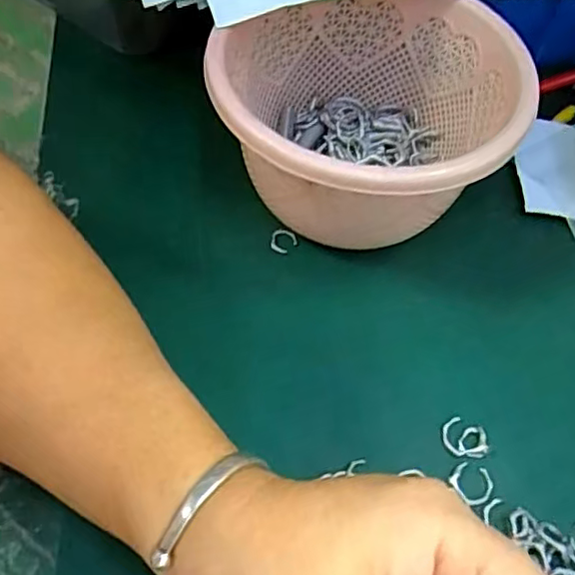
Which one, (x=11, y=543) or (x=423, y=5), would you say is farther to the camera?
(x=423, y=5)

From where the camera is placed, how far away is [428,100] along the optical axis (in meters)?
0.34

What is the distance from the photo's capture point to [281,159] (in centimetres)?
24.5

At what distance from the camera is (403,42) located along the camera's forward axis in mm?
334

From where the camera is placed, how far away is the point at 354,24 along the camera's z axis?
1.088 feet

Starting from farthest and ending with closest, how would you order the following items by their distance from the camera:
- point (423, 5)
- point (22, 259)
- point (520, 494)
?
point (423, 5)
point (520, 494)
point (22, 259)

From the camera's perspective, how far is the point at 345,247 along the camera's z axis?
1.051 feet

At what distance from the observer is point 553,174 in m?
0.35

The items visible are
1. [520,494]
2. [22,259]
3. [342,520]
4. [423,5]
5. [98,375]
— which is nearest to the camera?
[342,520]

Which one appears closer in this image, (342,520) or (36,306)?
(342,520)

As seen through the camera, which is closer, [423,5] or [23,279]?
[23,279]

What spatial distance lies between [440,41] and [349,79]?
5.9 centimetres

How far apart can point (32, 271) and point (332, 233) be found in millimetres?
146

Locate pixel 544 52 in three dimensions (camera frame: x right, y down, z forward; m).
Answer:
(0.168, -0.154, 0.393)

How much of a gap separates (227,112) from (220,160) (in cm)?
9.4

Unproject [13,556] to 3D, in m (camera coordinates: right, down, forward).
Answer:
(-0.106, 0.104, 0.240)

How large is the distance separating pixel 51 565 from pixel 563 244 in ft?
0.96

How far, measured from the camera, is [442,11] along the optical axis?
31.3cm

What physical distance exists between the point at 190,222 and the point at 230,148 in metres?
0.05

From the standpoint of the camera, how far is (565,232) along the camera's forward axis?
0.34m

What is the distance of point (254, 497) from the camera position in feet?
0.59

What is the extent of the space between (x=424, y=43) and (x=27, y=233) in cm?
22.6

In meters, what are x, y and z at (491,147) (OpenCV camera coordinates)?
(0.084, -0.058, 0.248)
